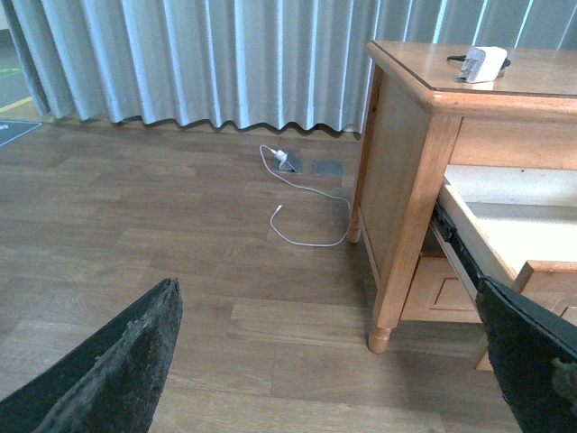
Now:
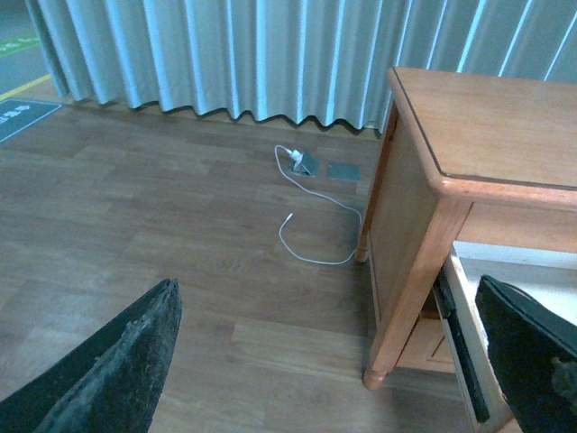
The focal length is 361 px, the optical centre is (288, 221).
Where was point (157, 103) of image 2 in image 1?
[139, 117]
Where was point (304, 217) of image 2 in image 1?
[293, 208]
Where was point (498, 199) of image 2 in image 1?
[485, 109]
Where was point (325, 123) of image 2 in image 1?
[306, 127]
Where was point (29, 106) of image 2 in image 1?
[8, 126]
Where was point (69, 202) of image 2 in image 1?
[55, 206]
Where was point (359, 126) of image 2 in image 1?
[338, 129]
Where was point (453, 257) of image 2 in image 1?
[448, 186]
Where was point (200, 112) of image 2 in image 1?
[183, 123]
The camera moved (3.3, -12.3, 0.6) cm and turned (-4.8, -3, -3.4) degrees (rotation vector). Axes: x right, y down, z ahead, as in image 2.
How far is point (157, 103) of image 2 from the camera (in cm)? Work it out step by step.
Same point in image 1: (139, 117)
Lens distortion: small
Corrected for the turn = (139, 117) rotated by (4.8, 3, 3.4) degrees = (164, 78)
Disparity in y = 78 − 103 = -25 px
Pixels from centre = 78 − 221 = -143 px
Depth = (focal length × move down − pixels from centre × move ahead) / disparity = (361 × (-12.3) − (-143) × 0.6) / (-25) = (-4440.3 − (-85.8)) / (-25) = -4354.5 / (-25) = 174.2 cm
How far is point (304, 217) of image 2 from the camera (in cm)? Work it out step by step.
Same point in image 1: (293, 208)
Lens distortion: small
Corrected for the turn = (293, 208) rotated by (4.8, 3, 3.4) degrees = (314, 178)
Disparity in y = 178 − 217 = -39 px
Pixels from centre = 178 − 221 = -43 px
Depth = (focal length × move down − pixels from centre × move ahead) / disparity = (361 × (-12.3) − (-43) × 0.6) / (-39) = (-4440.3 − (-25.8)) / (-39) = -4414.5 / (-39) = 113.2 cm
